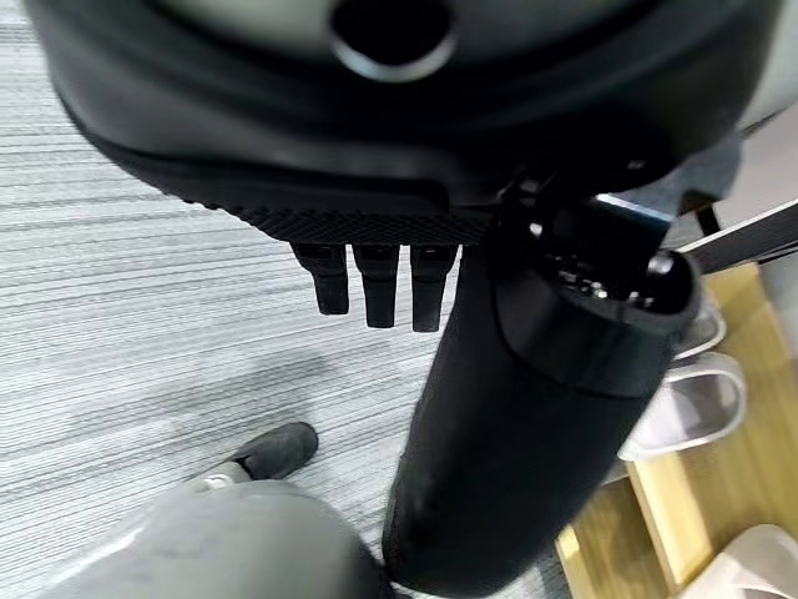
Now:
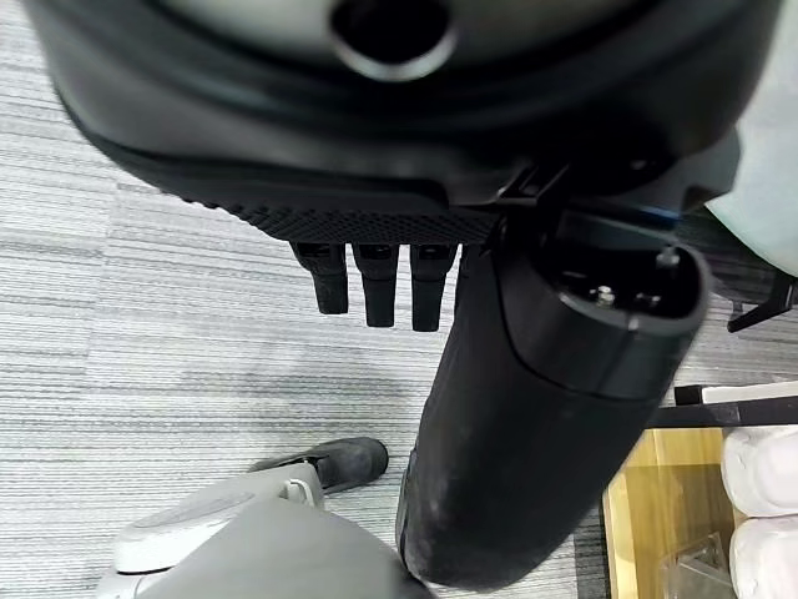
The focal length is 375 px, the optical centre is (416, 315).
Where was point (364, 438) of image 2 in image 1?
[291, 425]
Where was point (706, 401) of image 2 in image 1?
hidden
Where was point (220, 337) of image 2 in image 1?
[100, 371]
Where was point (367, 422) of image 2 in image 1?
[288, 408]
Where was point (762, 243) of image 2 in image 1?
hidden
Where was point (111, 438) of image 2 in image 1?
[14, 506]
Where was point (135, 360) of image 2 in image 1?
[10, 420]
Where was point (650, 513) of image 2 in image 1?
hidden
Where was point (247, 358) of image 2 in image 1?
[139, 384]
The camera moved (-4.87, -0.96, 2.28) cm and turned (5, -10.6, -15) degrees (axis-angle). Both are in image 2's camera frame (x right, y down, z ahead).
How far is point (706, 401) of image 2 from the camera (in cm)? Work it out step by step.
Match in image 1: hidden, so can't triangulate
Depth by eye ≈ 36.0 cm
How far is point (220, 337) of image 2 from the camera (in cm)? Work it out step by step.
Match in image 1: (100, 371)
Lens distortion: small
Corrected for the turn = (100, 371) rotated by (-5, 10.6, 15) degrees = (194, 329)
Disparity in x = 194 - 220 = -26 px
Pixels from centre = 194 - 416 = -222 px
Depth = (focal length * move right - pixels from centre * move ahead) / disparity = (375 * (-4.87) - (-222) * 2.28) / (-26) = (-1826.25 - (-506.16)) / (-26) = -1320.09 / (-26) = 50.8 cm
